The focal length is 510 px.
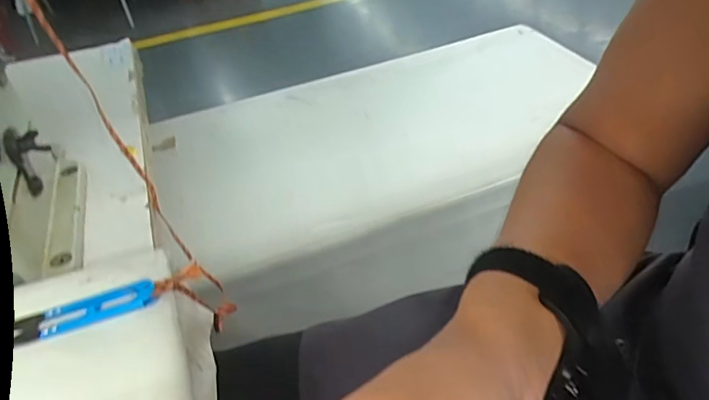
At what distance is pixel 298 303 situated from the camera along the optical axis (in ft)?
2.296

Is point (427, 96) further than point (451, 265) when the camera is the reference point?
Yes

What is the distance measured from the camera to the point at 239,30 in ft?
8.435

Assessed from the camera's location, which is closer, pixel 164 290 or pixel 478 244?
pixel 164 290

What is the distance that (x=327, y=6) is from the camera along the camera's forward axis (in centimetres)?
272.6

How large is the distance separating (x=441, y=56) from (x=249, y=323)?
665 millimetres

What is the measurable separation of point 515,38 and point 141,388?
1041mm

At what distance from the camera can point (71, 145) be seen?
1.656 feet

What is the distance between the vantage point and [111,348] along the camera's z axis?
29.7 cm

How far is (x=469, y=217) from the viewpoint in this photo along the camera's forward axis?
2.463 ft

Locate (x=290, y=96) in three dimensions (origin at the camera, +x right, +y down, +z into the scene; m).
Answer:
(-0.121, -0.196, 0.962)

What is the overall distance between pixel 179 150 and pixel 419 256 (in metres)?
0.446

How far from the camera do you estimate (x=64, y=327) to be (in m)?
0.310

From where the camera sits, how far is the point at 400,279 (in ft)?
2.490

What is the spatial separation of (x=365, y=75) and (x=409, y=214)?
0.389 metres

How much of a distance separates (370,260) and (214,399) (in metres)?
0.412

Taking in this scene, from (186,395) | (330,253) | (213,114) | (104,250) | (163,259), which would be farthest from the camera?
(213,114)

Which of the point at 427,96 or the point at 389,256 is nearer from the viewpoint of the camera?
the point at 389,256

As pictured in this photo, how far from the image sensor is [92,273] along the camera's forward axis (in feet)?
1.117

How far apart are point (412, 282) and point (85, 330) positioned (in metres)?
0.526

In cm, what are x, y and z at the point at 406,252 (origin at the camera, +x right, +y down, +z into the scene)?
(7.6, 7.7, 74.2)

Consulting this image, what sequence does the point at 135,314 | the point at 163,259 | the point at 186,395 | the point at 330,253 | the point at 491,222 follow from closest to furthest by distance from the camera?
1. the point at 186,395
2. the point at 135,314
3. the point at 163,259
4. the point at 330,253
5. the point at 491,222

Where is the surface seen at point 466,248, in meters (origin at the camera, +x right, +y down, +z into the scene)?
(0.173, 0.075, 0.779)
